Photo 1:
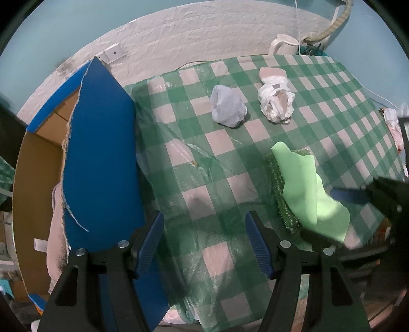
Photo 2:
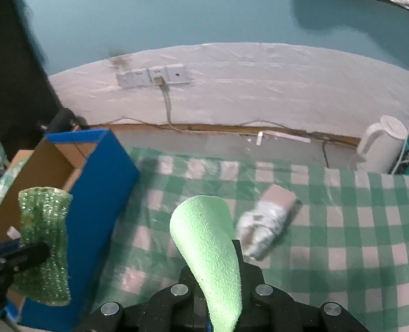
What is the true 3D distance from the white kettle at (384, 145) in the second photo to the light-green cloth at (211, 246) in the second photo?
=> ~78.7 centimeters
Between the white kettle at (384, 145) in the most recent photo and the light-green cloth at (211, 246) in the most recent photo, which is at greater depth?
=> the white kettle
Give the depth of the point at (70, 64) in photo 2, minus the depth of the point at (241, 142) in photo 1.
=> 66.8 centimeters
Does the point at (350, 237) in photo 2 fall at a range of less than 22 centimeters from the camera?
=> no
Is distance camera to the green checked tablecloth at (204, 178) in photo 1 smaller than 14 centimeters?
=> no
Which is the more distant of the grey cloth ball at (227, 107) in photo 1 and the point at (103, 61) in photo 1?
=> the point at (103, 61) in photo 1
